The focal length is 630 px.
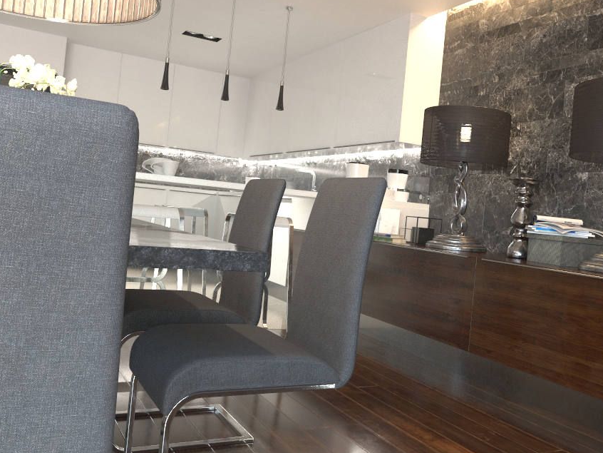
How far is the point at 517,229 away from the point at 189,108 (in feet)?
17.1

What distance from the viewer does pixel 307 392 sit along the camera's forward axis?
3.01m

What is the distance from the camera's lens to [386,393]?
3079 millimetres

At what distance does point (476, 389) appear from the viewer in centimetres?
327

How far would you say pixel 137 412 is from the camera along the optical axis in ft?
8.31

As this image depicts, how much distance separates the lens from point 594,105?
2875 millimetres

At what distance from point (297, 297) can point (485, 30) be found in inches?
134

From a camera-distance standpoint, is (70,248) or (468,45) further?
(468,45)

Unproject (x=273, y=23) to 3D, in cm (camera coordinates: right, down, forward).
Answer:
(-25, -182, 562)

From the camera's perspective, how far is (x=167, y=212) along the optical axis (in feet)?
12.3

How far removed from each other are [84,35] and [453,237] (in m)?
4.81

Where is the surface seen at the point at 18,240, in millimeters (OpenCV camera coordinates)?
(-343, 16, 805)

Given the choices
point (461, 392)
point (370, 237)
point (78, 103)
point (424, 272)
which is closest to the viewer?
point (78, 103)

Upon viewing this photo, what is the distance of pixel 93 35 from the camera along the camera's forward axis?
6815 millimetres

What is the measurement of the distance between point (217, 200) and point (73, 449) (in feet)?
23.0

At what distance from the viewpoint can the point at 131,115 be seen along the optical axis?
2.71 ft

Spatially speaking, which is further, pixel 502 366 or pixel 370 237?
pixel 502 366

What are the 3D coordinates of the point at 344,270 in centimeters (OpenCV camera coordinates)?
(12, 12, 172)

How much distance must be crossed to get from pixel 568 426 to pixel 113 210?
8.35 feet

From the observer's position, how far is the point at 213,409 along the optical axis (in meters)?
2.66

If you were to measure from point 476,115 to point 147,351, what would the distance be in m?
2.85

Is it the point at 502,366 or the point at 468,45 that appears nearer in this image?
the point at 502,366

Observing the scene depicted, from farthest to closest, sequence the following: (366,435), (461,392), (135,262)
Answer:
(461,392), (366,435), (135,262)
